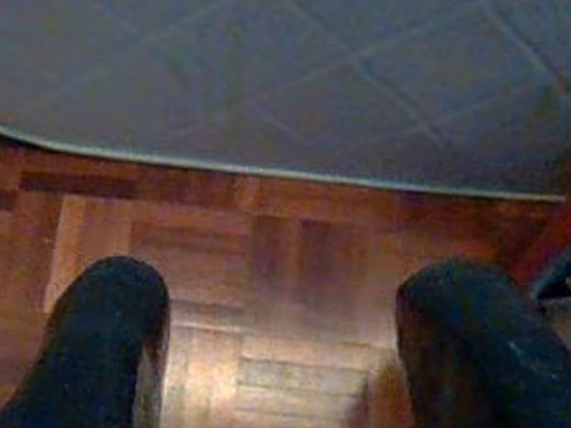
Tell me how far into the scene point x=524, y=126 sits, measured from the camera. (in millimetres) 599 mm
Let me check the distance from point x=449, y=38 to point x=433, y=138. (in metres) 0.143 m
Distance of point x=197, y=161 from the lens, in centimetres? 71.0 cm
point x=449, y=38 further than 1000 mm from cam no
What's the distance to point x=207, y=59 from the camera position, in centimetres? 54.8 cm
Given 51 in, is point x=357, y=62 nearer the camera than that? yes
